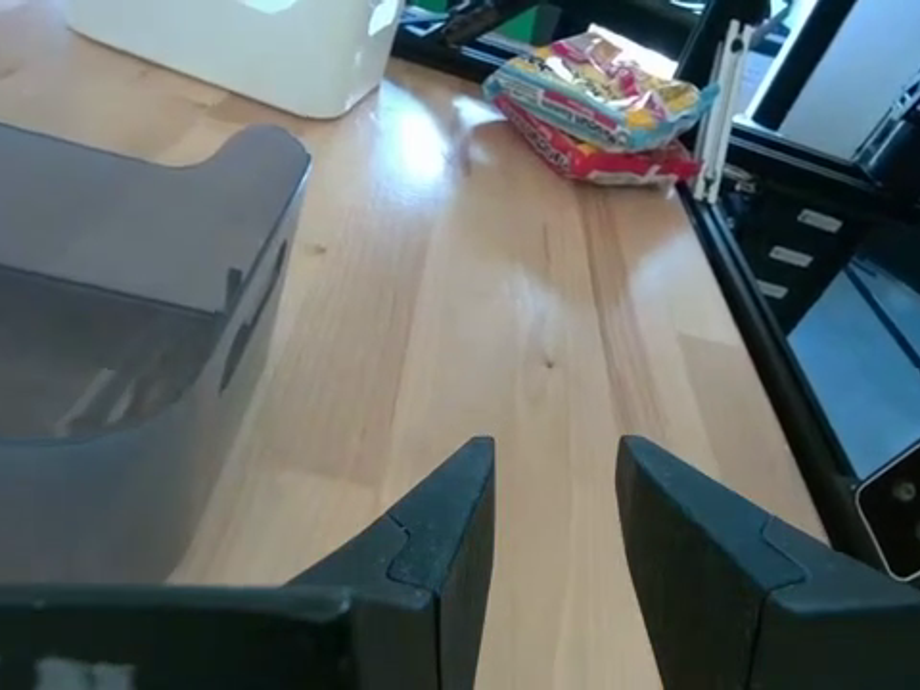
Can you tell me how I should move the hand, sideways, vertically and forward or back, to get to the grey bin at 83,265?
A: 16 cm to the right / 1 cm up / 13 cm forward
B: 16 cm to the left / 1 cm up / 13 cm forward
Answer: B
